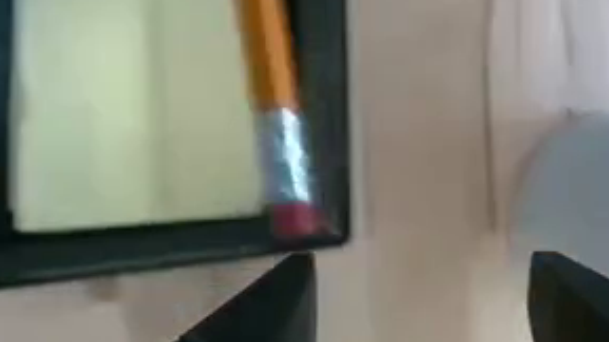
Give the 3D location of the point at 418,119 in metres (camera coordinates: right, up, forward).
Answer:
(0.043, 0.019, 0.256)

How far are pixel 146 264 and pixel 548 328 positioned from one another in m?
0.151

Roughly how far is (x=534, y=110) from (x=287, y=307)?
0.701ft

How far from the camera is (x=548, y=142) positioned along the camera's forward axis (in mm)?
275

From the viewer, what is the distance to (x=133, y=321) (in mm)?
234

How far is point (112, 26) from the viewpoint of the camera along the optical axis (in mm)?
206

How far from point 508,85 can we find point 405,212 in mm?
66

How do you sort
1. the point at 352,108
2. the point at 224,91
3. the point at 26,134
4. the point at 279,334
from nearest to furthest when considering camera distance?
the point at 279,334, the point at 26,134, the point at 224,91, the point at 352,108

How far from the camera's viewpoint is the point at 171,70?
216 mm

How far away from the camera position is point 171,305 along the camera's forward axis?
0.780ft

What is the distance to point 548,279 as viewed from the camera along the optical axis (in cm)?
9.4

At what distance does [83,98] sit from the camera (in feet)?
0.672

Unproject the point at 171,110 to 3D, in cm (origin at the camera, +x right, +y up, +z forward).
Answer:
(-4.0, 1.9, 21.8)

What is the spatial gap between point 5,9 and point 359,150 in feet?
0.397

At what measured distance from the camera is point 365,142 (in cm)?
25.1

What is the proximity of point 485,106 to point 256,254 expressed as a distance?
0.350 feet

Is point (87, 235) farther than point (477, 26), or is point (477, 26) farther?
point (477, 26)

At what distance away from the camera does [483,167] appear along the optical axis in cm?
26.7

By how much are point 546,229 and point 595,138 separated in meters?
0.041

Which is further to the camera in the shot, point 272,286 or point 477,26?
point 477,26

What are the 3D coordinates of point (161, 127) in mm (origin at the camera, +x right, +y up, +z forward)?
(-43, 13, 217)

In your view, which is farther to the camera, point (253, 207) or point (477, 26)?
point (477, 26)

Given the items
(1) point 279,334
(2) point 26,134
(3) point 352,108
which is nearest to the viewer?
(1) point 279,334
